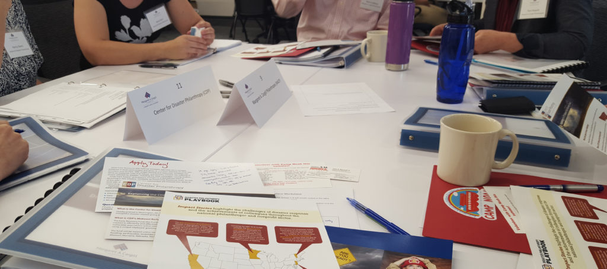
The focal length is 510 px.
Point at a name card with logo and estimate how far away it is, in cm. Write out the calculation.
Position in the image: (171, 104)
Edge pixels: (125, 124), (216, 84)
Size in the image = √((216 - 125)² + (124 - 84)²) = 99 px
Actual size ≈ 17.5 cm
Distance from the camera = focal length · actual size / size in the image = 510 · 17.5 / 99 = 90.2 cm
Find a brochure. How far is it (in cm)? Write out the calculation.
Position in the image: (176, 178)
Edge pixels: (102, 178), (258, 177)
Size in the image = √((258 - 102)² + (178 - 177)²) = 156 px
Actual size ≈ 21.5 cm
Distance from the camera = focal length · actual size / size in the image = 510 · 21.5 / 156 = 70.3 cm
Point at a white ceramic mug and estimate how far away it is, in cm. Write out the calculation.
Position in the image: (471, 148)
Edge pixels: (437, 174), (501, 126)
Size in the image = √((501 - 437)² + (174 - 126)²) = 80 px
Actual size ≈ 11.1 cm
Distance from the camera = focal length · actual size / size in the image = 510 · 11.1 / 80 = 70.8 cm
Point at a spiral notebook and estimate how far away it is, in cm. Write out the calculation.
Position in the image: (528, 63)
Edge pixels: (472, 59), (585, 67)
Size in the image = √((585 - 472)² + (67 - 59)²) = 113 px
Actual size ≈ 27.8 cm
Distance from the camera = focal length · actual size / size in the image = 510 · 27.8 / 113 = 125.5 cm
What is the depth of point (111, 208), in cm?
64.2
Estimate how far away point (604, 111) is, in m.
0.720
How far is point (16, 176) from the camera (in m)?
0.724
